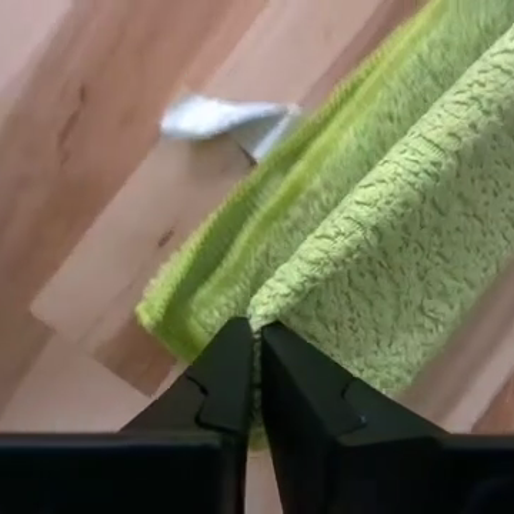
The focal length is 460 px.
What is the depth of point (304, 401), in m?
0.07
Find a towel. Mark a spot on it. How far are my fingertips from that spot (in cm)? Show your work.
Where the fingertips would meet: at (261, 342), depth ≈ 11.0 cm
Towel: at (356, 244), depth ≈ 11.1 cm
Forward = object depth - fingertip depth = 11.1 - 11.0 = 0.1 cm
Right of the fingertips ≈ 2.3 cm
Down from the fingertips ≈ -2.3 cm
Straight-line distance = √(forward² + right² + down²) = √(0.1² + 2.3² + (-2.3)²) = 3.3 cm
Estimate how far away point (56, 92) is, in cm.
13.2
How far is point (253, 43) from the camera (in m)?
0.14
